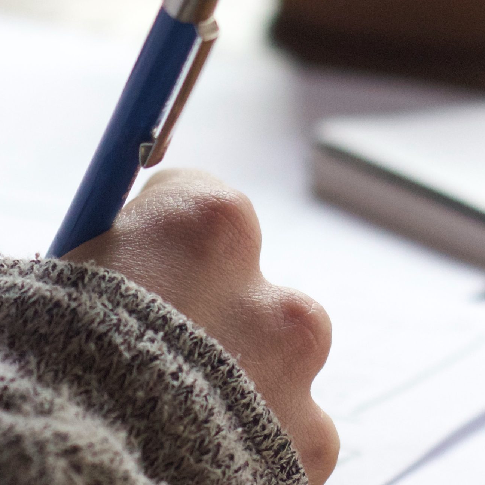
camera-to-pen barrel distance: 15.5 inches
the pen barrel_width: 0.4 inches
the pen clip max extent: 1.5 inches
